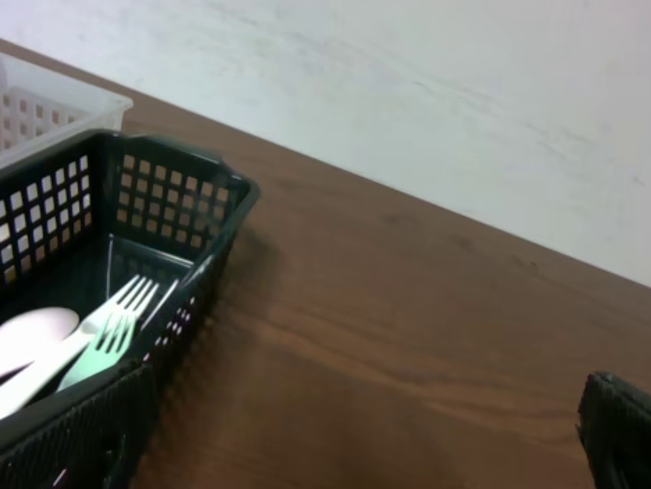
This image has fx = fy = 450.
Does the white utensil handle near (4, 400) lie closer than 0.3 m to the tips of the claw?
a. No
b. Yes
b

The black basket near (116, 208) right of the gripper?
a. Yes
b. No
b

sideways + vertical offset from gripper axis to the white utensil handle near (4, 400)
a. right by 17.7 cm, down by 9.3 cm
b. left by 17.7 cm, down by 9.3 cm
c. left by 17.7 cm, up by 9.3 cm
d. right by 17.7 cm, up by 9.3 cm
b

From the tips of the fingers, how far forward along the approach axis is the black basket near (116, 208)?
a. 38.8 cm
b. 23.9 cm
b

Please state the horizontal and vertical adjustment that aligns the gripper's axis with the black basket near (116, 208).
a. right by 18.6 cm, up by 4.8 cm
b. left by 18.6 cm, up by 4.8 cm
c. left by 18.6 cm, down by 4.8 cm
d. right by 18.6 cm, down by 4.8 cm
c

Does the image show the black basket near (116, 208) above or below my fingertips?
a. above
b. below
a

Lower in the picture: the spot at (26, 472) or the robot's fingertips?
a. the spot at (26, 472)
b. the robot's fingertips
a

